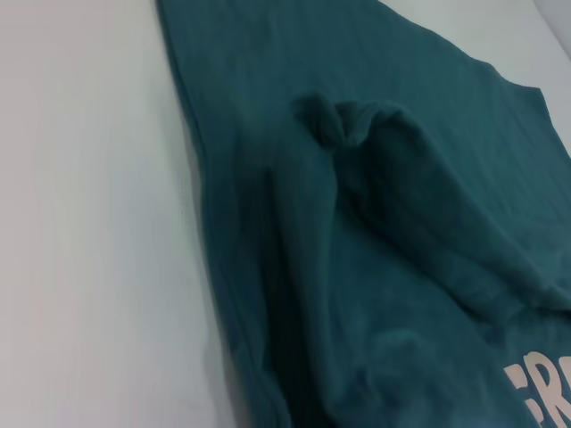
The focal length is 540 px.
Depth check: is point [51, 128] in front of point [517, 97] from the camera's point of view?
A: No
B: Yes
B
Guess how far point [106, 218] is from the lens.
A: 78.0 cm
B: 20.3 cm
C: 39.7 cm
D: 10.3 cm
B
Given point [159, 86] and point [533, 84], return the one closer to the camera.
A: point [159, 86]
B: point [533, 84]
A
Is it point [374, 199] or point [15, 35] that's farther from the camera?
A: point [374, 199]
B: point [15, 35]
A
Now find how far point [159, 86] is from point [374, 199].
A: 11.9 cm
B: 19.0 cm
A
